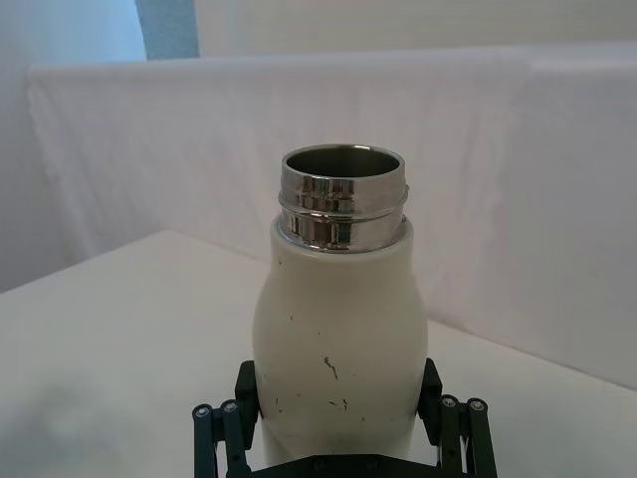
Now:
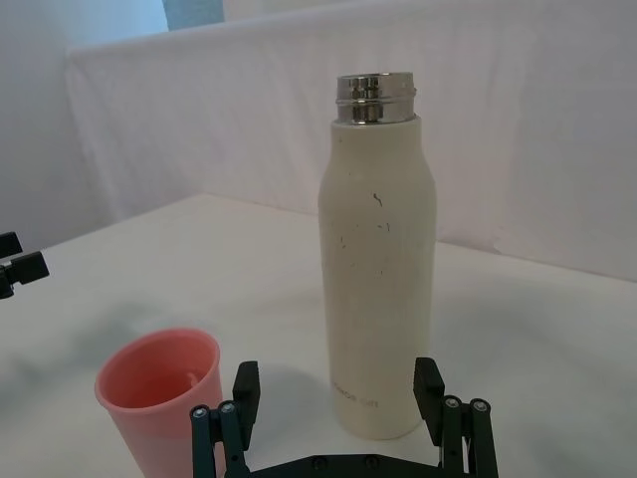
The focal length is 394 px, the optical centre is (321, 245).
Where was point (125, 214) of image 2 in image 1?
[91, 241]
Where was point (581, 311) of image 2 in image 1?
[555, 423]
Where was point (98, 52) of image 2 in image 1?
[61, 74]
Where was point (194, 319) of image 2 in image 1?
[129, 410]
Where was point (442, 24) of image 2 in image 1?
[418, 92]
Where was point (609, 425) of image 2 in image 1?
out of view
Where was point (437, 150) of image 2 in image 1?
[410, 221]
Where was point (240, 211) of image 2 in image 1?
[205, 255]
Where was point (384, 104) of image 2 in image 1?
moved
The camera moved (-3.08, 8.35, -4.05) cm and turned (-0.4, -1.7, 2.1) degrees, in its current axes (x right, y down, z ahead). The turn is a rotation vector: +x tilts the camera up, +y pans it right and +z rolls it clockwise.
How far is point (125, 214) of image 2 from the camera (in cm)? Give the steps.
Match in image 1: (91, 241)
Lens distortion: small
Without the rotation = (91, 241) rotated by (0.4, 1.7, -2.1) degrees = (106, 246)
Shift in y = 246 - 214 = 32 px
Pixels from centre = 246 - 245 = 1 px
Depth = (focal length × move down - pixels from centre × move ahead) / shift = (394 × 8.35 - 1 × (-4.05)) / 32 = (3289.9 - (-4.05)) / 32 = 3293.95 / 32 = 102.9 cm
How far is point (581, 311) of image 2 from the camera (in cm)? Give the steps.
Match in image 1: (555, 423)
Lens distortion: small
Without the rotation = (555, 423) rotated by (0.4, 1.7, -2.1) degrees = (577, 414)
Shift in y = 414 - 311 = 103 px
Pixels from centre = 414 - 245 = 169 px
Depth = (focal length × move down - pixels from centre × move ahead) / shift = (394 × 8.35 - 169 × (-4.05)) / 103 = (3289.9 - (-684.45)) / 103 = 3974.35 / 103 = 38.6 cm
